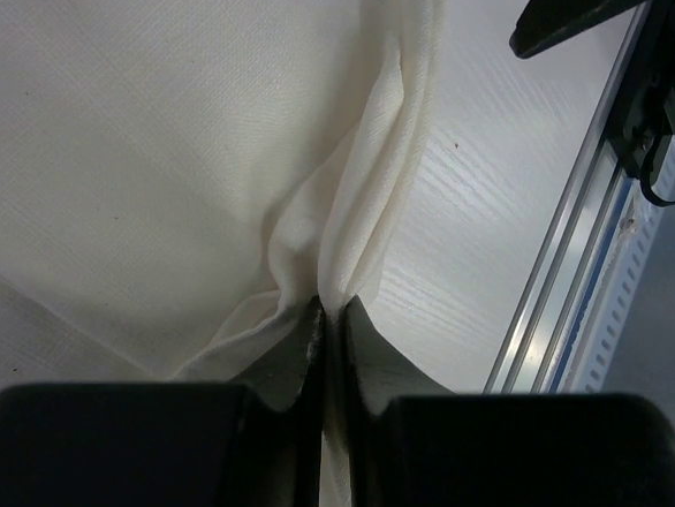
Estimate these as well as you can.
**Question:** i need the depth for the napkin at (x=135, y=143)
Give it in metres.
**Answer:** 0.116 metres

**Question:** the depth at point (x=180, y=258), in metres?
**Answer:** 0.127 metres

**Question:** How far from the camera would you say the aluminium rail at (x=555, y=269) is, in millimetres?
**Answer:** 257 millimetres

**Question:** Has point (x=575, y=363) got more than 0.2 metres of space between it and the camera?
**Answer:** yes

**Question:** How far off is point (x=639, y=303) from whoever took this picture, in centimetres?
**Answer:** 32.9 centimetres

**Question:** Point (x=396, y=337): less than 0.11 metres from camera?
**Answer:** no

